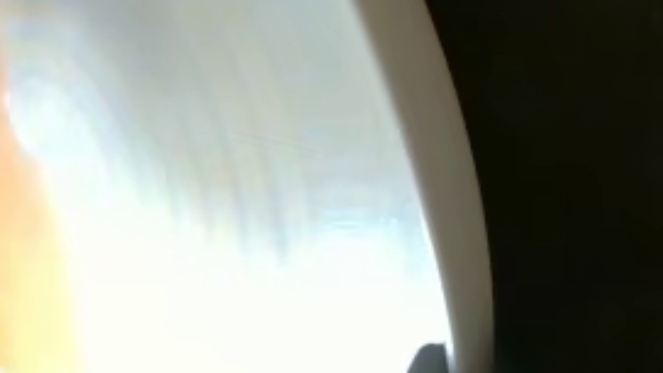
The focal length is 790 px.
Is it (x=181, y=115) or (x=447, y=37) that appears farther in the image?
(x=181, y=115)

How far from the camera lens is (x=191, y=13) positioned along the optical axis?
111 mm

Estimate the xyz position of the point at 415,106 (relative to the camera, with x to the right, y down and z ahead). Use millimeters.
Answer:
(9, -9, 87)

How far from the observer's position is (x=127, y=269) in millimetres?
144

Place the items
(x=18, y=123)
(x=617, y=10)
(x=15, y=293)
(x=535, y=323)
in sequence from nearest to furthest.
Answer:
(x=617, y=10), (x=535, y=323), (x=18, y=123), (x=15, y=293)

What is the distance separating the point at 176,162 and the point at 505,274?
0.055 meters

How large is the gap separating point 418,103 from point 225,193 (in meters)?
0.042

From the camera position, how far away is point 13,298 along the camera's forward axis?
0.174 meters

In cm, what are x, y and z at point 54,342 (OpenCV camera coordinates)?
(-5.2, 3.0, 17.0)

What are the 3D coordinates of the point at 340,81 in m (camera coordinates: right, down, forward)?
(0.001, -0.013, 0.097)

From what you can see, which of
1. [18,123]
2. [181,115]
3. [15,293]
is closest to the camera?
[181,115]

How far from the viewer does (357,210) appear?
0.339 ft

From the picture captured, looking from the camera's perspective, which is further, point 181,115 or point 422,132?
point 181,115

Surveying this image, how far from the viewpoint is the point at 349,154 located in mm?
101

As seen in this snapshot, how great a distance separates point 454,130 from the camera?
0.090 meters

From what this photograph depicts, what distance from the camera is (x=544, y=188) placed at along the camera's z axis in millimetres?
87

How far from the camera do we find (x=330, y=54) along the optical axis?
0.318 ft

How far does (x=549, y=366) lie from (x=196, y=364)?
0.216 feet

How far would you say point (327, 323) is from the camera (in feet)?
0.376

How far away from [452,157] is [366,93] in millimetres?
14

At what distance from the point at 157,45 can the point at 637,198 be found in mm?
72

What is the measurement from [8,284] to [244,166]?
8.0 centimetres

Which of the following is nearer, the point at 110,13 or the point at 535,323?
the point at 535,323
